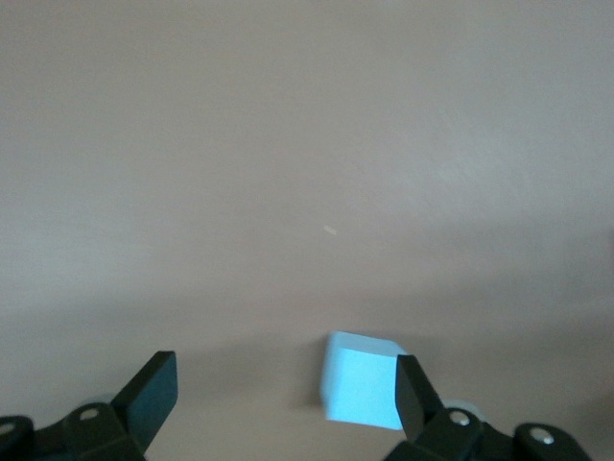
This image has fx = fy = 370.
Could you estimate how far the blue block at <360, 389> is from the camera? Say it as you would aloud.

Two hundred ninety-four millimetres.

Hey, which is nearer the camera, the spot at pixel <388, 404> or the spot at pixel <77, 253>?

The spot at pixel <388, 404>.

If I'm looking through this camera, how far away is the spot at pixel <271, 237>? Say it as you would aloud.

Three hundred forty-nine millimetres.

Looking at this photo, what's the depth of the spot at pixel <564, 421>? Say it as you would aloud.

Three hundred sixty-one millimetres.

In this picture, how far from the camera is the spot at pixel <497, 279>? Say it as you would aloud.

Three hundred sixty millimetres.

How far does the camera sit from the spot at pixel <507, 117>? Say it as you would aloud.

Three hundred sixty-two millimetres.

